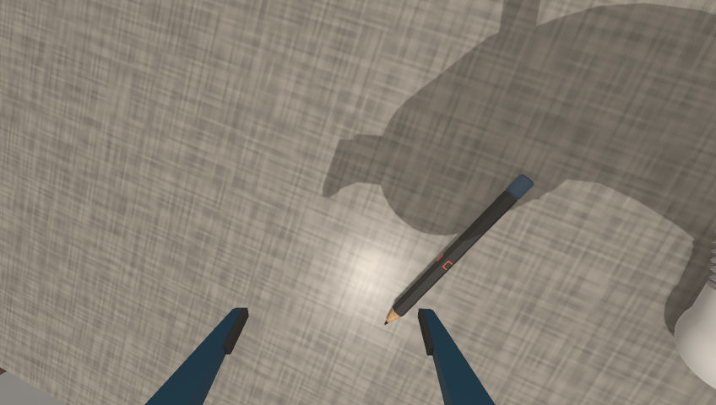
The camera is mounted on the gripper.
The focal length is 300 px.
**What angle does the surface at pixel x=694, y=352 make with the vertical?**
8 degrees

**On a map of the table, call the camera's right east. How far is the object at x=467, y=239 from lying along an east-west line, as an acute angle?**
51 degrees

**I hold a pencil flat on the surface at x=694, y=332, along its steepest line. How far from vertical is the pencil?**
3 degrees

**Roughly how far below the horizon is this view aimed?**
76 degrees

